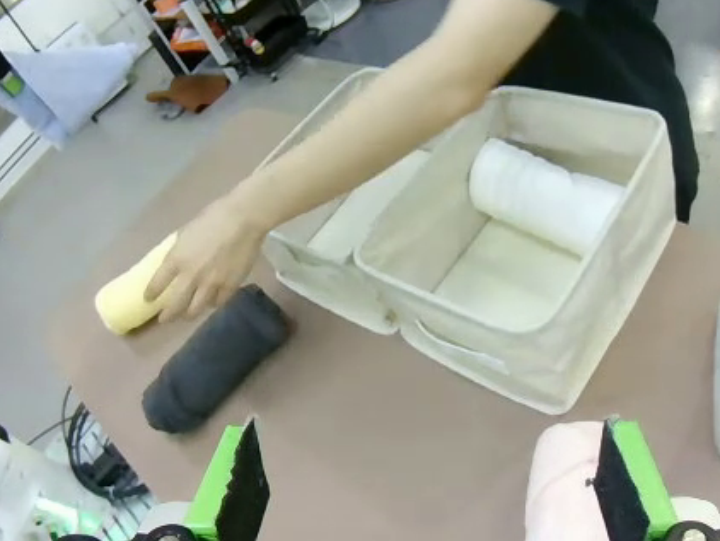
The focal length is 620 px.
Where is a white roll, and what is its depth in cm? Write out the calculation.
Location: (555, 203)
Edge pixels: (526, 232), (554, 163)
Apparent size = √((554 - 526)² + (232 - 163)²) = 74 px
Physical size ≈ 8.1 cm
Distance = focal length · physical size / apparent size = 620 · 8.1 / 74 = 67.9 cm
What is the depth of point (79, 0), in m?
3.550
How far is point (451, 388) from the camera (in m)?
0.634
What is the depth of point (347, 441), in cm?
63.7
